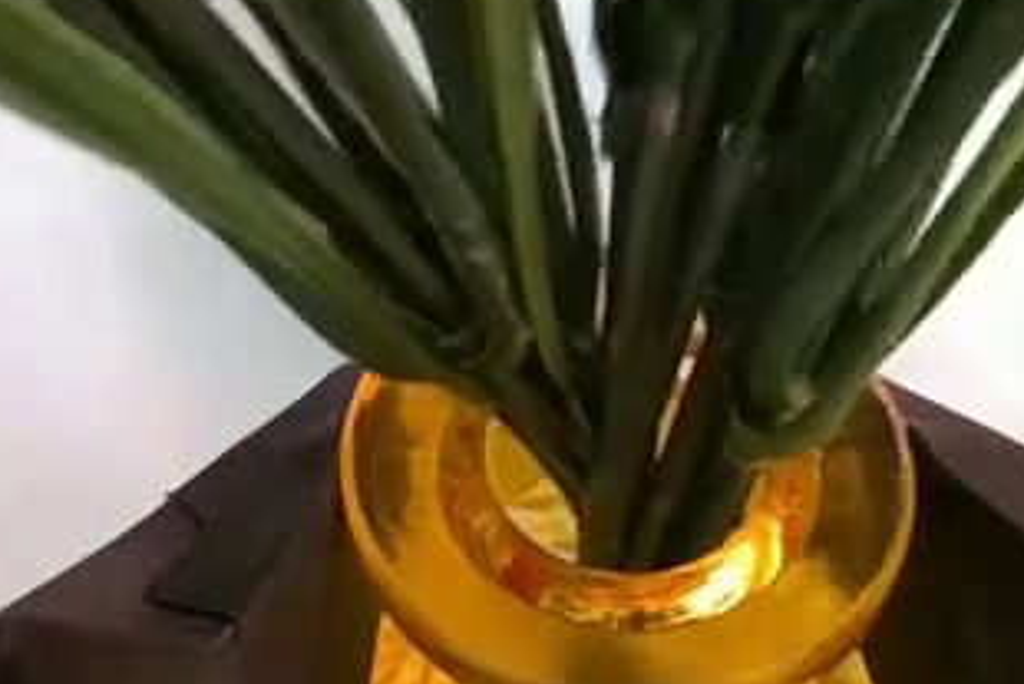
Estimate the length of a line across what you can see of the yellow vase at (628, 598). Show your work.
Physical size ~ 3.9 cm
Edges: (374, 598), (886, 598)
Size in the image = 886 - 374 = 512 px
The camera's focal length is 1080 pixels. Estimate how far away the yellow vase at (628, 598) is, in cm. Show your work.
Distance = focal length * physical size / size in the image = 1080 * 3.9 / 512 = 8.2 cm
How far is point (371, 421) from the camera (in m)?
0.089
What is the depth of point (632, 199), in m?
0.070
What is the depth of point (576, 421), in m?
0.080
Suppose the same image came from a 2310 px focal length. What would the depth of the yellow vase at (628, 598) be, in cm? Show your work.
Distance = focal length * physical size / size in the image = 2310 * 3.9 / 512 = 17.6 cm
